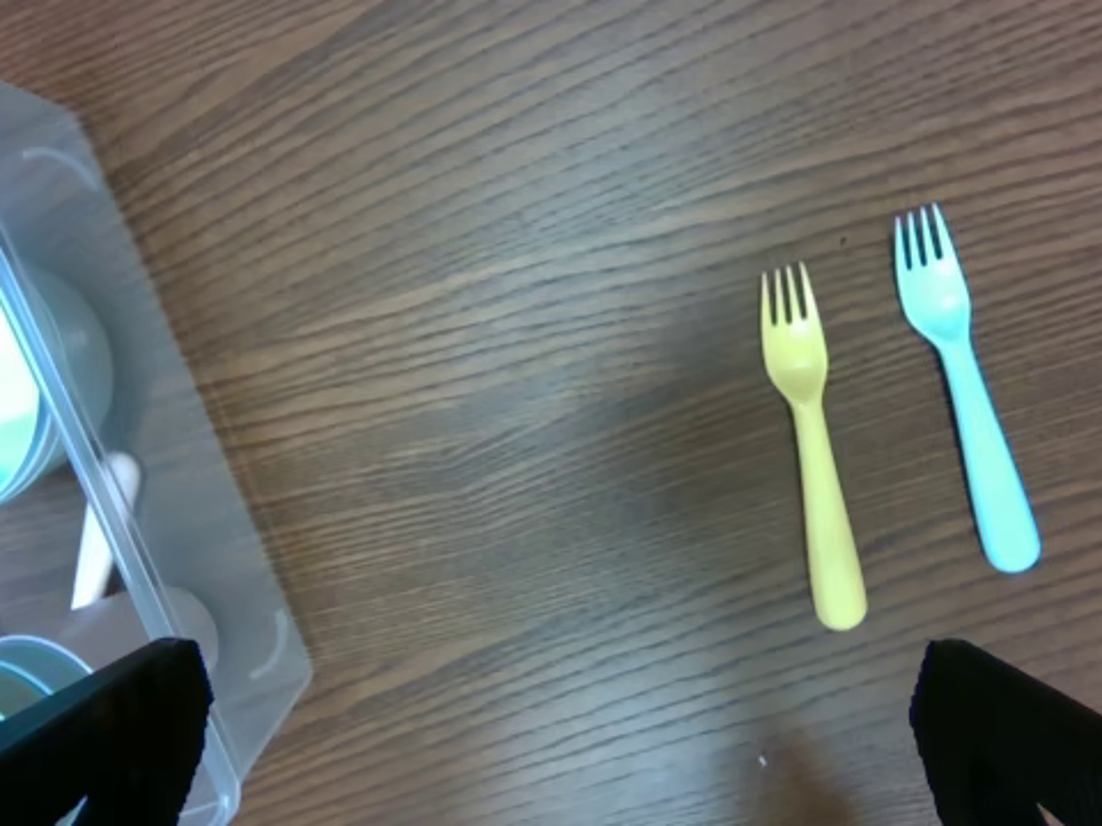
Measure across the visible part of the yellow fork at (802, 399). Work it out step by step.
Physical size ≈ 15.8 cm
Opposite edges: (781, 269), (841, 629)
Size in pixels = √((841 - 781)² + (629 - 269)²) = 365 px
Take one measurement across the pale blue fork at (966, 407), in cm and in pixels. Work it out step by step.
Physical size ≈ 15.8 cm
Opposite edges: (910, 212), (1015, 573)
Size in pixels = √((1015 - 910)² + (573 - 212)²) = 376 px
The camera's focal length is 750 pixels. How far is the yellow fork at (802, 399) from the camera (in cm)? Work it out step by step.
Distance = focal length × physical size / size in pixels = 750 × 15.8 / 365 = 32.5 cm
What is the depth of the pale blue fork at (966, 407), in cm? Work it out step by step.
Distance = focal length × physical size / size in pixels = 750 × 15.8 / 376 = 31.5 cm
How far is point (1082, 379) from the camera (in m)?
0.30
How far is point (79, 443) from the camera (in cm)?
25.3
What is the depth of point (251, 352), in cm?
34.7
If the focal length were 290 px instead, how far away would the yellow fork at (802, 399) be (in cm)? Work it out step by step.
Distance = focal length × physical size / size in pixels = 290 × 15.8 / 365 = 12.6 cm
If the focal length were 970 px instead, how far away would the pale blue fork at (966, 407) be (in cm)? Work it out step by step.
Distance = focal length × physical size / size in pixels = 970 × 15.8 / 376 = 40.8 cm
